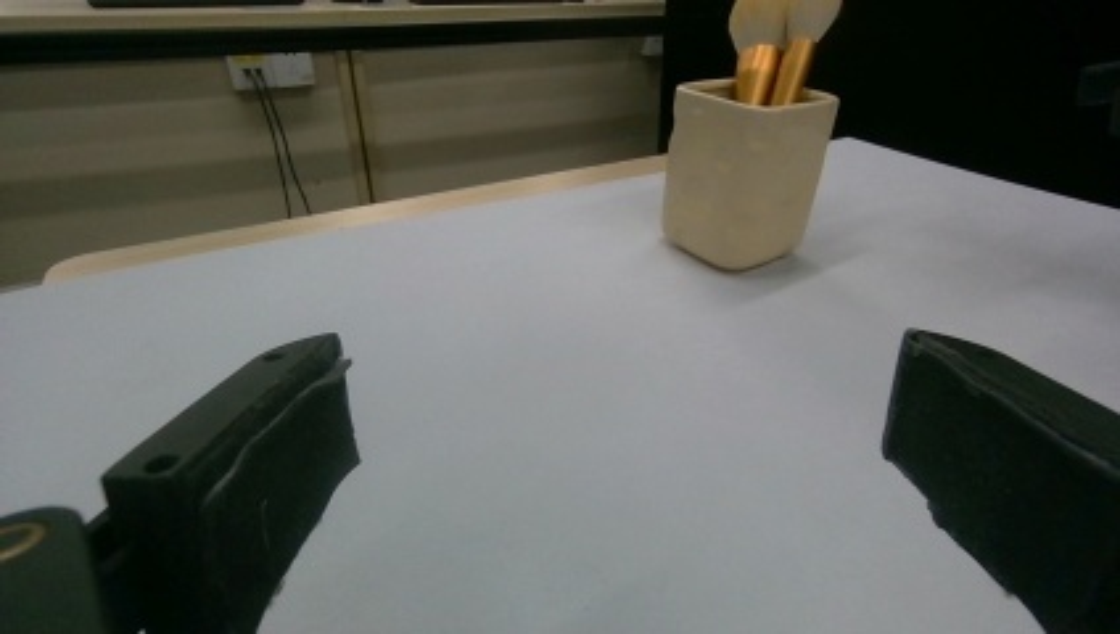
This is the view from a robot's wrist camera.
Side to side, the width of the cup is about 3.8 inches.
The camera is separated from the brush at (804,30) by 14.4 inches.
